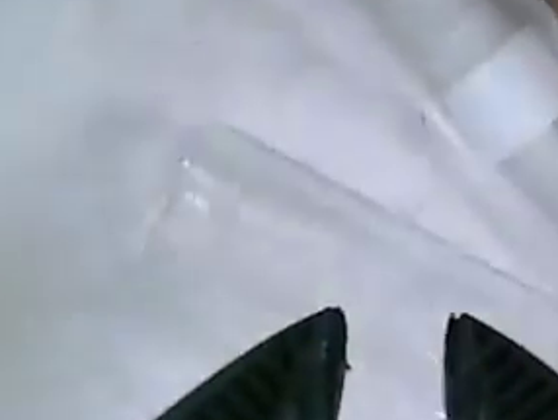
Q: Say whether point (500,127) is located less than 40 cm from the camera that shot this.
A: Yes
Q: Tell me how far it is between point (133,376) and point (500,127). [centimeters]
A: About 9.7 cm
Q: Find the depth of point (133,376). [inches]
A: About 7.9 in
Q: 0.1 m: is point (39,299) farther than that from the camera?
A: Yes
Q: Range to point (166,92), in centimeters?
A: About 19.2 cm
